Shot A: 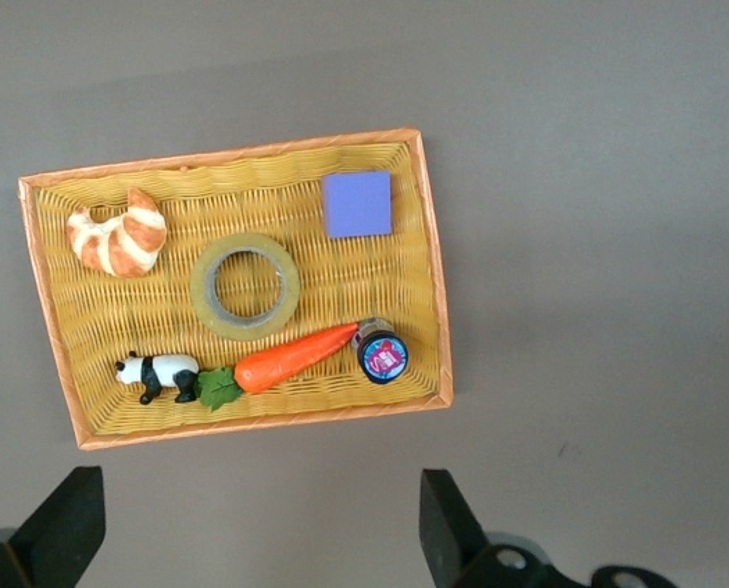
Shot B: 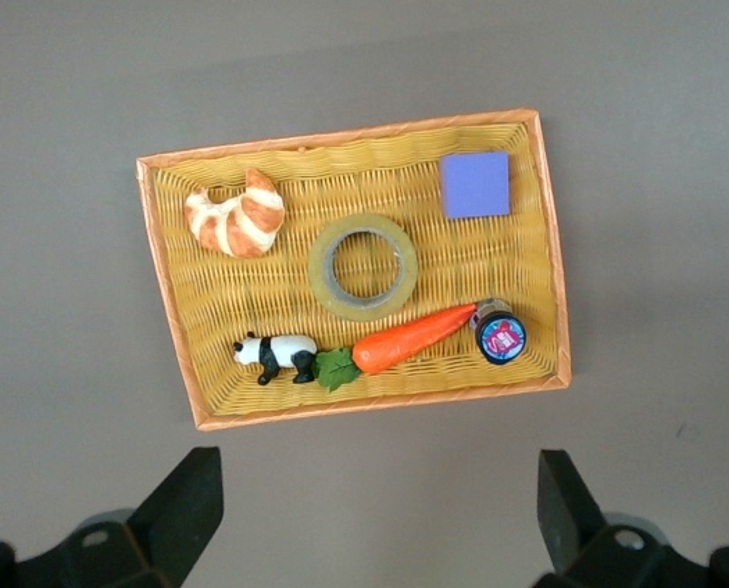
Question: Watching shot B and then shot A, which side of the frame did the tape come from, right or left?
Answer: Right

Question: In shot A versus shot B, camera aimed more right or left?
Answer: Right

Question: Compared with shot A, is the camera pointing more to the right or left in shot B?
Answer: Left

